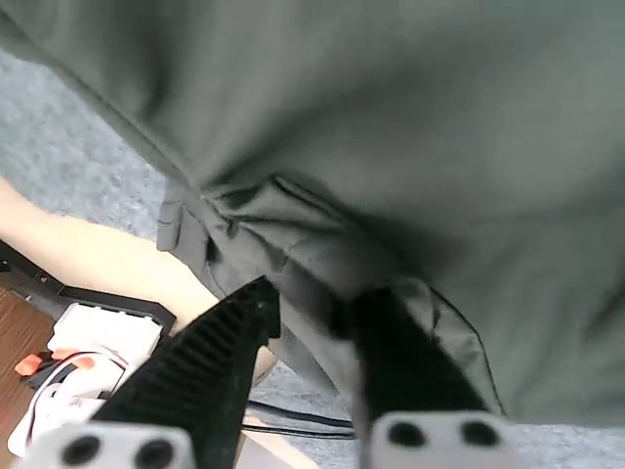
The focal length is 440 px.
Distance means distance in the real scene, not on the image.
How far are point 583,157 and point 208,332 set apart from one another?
0.309 feet

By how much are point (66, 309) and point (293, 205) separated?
176 mm

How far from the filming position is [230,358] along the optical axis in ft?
0.326

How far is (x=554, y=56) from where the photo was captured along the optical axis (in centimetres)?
8.7

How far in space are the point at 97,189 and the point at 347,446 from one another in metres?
0.223

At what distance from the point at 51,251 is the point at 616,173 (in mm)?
218

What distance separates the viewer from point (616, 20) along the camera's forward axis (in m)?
0.080

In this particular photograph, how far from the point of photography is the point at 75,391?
0.237 meters

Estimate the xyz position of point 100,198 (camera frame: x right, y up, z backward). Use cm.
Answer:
(-7.7, 1.1, -16.5)

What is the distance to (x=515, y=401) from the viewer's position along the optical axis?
15.6 centimetres

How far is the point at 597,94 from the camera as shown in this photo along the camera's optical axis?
9.0cm

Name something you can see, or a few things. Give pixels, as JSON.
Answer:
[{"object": "olive shirt", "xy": [410, 127]}]

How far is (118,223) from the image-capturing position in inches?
6.82

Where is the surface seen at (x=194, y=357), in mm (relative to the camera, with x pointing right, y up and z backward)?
(-25, -28, -98)

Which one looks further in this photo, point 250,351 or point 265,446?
point 265,446

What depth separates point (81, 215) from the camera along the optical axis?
17.7 cm

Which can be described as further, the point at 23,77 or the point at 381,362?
the point at 23,77

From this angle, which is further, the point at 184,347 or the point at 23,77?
the point at 23,77
